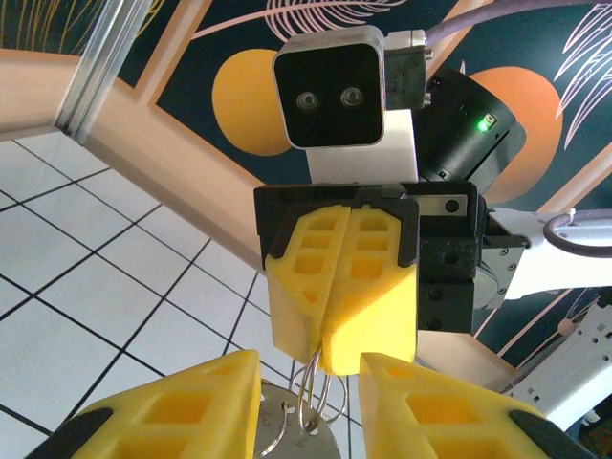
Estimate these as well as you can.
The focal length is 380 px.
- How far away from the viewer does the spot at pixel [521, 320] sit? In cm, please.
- approx. 76.7 centimeters
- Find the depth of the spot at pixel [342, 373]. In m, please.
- approx. 0.106 meters
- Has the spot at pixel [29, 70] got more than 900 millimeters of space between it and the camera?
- no
